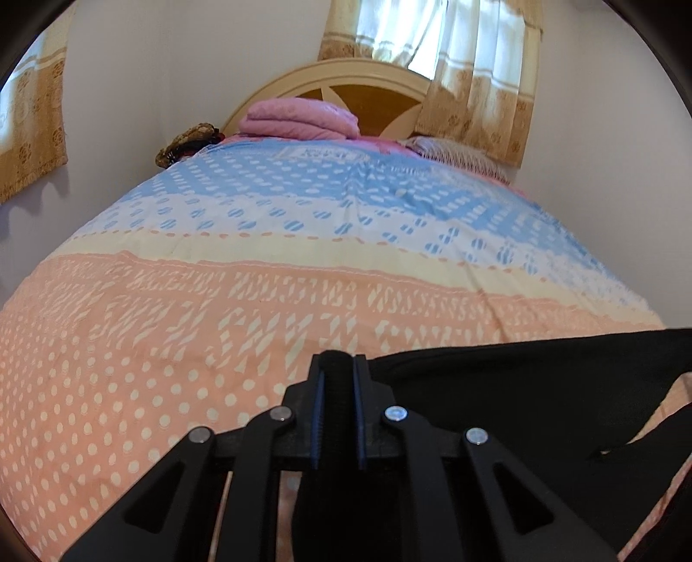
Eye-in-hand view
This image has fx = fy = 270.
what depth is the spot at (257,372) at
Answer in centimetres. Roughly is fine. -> around 19cm
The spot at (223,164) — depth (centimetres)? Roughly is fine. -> around 63cm
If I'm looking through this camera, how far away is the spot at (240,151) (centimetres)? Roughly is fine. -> around 77cm
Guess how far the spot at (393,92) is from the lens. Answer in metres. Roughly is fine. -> around 1.22m
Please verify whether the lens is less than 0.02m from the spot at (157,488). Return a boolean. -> false
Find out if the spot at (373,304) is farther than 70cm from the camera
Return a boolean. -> false
